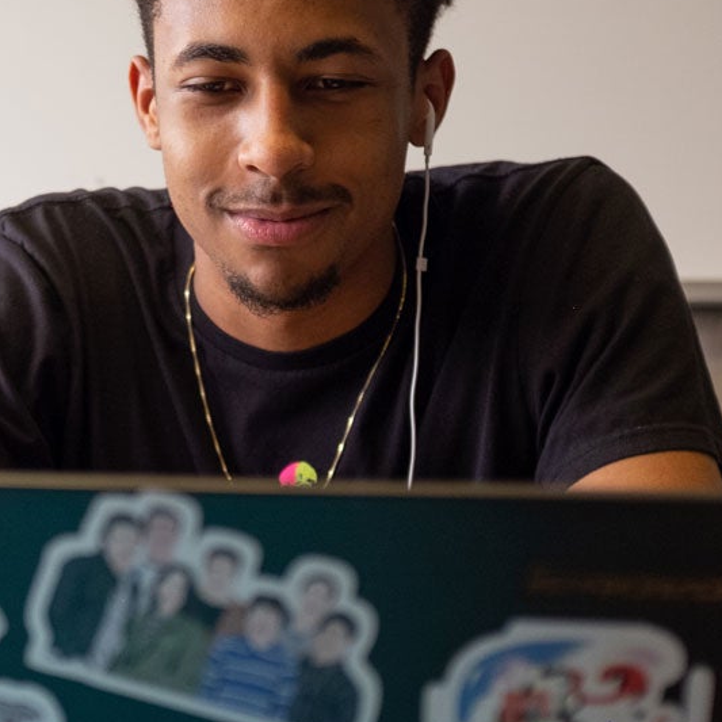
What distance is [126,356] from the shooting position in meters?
1.23

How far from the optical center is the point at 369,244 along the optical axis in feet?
3.94

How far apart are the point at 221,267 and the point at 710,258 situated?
851 mm

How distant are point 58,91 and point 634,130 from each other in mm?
768

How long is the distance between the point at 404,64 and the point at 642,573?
32.1 inches

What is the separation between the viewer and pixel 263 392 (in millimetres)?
1219

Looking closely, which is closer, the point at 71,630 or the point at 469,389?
the point at 71,630

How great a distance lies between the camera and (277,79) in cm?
109

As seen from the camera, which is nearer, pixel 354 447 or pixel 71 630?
pixel 71 630

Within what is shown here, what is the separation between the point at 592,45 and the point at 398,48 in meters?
0.72

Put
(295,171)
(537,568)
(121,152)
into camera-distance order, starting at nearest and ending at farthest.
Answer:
(537,568) → (295,171) → (121,152)

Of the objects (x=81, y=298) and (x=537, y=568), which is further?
(x=81, y=298)

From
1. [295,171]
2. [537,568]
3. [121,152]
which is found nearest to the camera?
[537,568]

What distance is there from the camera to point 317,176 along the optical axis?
44.1 inches

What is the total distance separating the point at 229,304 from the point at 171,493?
809 mm

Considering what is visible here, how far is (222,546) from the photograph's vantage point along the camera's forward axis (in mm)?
432

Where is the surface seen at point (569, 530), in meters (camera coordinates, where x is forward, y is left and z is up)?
(0.43, -0.06, -0.05)

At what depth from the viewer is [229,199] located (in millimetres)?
1141

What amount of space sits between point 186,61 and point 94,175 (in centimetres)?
83

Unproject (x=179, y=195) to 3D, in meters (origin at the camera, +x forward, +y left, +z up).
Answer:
(1.17, 0.15, 0.14)

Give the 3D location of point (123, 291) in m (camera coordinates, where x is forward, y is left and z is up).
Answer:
(1.27, 0.21, 0.06)

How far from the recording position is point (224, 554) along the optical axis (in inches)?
17.0

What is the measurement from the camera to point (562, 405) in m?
1.14
